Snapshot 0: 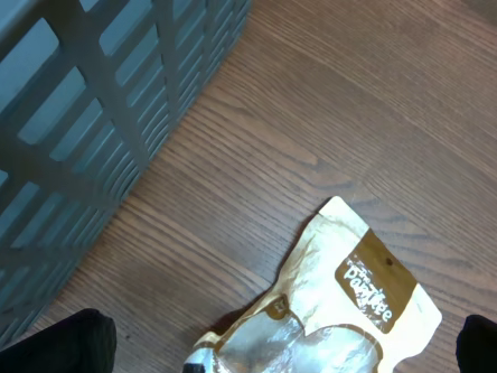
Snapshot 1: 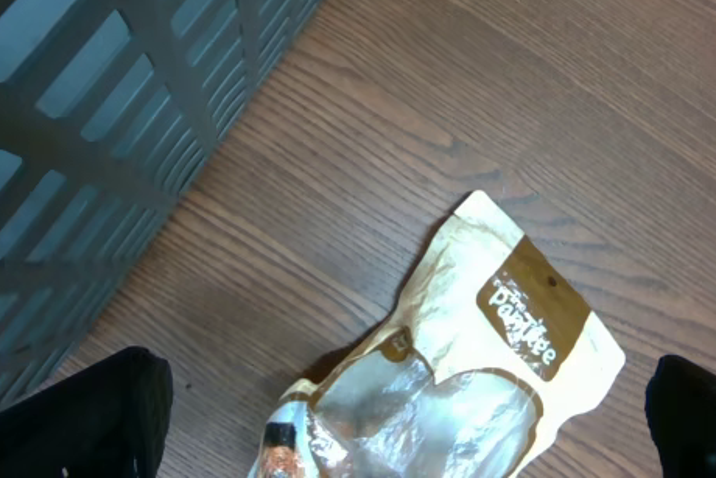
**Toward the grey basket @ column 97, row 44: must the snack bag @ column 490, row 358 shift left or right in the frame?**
left

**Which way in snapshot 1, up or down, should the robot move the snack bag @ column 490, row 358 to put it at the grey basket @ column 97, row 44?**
up

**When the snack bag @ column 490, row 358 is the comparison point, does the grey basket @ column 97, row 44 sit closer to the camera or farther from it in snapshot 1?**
closer

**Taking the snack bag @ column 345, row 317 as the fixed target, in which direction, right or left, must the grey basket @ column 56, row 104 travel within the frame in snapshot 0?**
right

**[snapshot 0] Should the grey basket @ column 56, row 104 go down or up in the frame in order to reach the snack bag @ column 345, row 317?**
down

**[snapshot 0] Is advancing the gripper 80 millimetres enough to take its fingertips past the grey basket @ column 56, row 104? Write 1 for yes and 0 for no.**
1

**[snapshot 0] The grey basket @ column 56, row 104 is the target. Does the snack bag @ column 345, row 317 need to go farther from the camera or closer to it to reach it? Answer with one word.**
closer

